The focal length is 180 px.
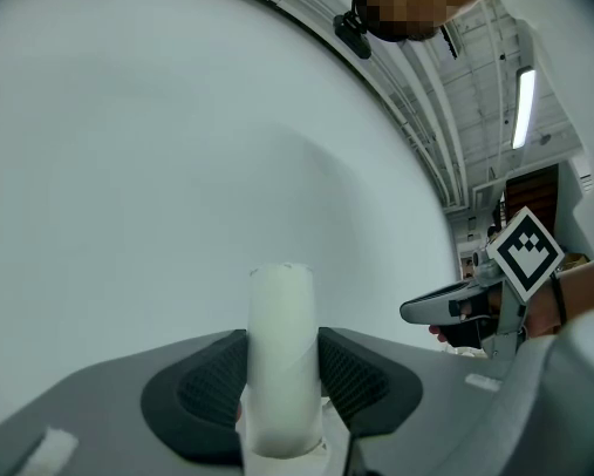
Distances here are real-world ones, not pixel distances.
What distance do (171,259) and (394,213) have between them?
74.5 cm

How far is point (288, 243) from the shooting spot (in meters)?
0.296

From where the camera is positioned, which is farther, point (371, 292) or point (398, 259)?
point (398, 259)

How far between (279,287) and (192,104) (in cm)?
33.0

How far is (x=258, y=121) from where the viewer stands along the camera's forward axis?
0.316m

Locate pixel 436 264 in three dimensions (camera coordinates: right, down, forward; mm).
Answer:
(1031, 189, 1121)

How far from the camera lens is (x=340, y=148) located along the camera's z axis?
502 millimetres

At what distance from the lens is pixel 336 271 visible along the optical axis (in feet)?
1.181

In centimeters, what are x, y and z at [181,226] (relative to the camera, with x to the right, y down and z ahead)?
(-14.3, -1.4, 19.2)

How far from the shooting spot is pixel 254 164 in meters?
0.287

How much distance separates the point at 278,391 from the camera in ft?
0.284

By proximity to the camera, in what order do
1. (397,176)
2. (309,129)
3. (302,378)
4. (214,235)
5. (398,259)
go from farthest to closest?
(397,176) > (398,259) > (309,129) > (214,235) > (302,378)

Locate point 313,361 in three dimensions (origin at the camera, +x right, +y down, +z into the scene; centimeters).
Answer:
(1.1, 7.9, 9.9)

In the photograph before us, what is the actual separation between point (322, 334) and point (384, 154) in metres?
0.957

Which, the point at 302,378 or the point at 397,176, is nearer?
the point at 302,378

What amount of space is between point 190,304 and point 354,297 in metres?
0.330

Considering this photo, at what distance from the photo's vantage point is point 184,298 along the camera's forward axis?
17.7 cm

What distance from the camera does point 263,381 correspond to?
0.297ft

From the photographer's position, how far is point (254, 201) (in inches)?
10.69

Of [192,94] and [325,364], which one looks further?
[192,94]

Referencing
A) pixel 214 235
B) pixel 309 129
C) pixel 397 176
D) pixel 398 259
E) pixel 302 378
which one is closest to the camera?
pixel 302 378

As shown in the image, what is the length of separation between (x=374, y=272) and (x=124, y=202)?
53.4cm

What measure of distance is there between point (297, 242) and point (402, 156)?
1.239 m
